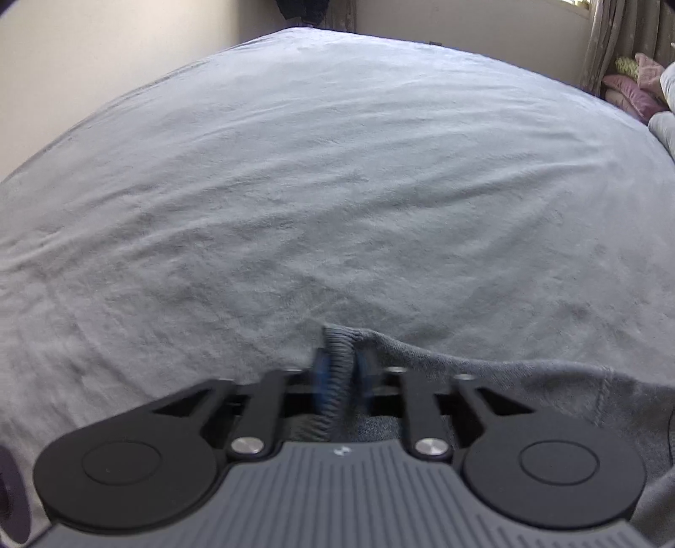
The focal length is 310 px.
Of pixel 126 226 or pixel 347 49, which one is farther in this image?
pixel 347 49

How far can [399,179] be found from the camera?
0.263 m

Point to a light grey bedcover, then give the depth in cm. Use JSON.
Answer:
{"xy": [295, 189], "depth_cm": 25.6}

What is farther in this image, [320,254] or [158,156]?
[158,156]

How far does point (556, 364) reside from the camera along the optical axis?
0.423 feet

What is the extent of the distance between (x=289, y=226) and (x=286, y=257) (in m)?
0.031

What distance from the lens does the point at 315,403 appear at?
0.299 ft

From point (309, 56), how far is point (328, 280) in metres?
0.723

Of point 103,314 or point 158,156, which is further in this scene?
point 158,156

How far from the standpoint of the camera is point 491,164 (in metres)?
0.286

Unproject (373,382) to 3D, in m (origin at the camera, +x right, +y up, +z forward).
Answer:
(0.011, -0.032, 0.096)

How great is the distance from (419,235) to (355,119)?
219 millimetres

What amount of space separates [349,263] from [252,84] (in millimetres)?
490

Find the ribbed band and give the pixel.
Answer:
(337, 366)

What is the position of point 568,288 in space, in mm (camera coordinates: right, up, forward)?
(170, -4, 187)

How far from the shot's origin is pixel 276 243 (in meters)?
0.217

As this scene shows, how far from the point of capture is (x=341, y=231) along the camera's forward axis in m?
0.223

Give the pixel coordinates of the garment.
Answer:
(548, 400)

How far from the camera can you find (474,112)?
1.259 feet

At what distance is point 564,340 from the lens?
162mm
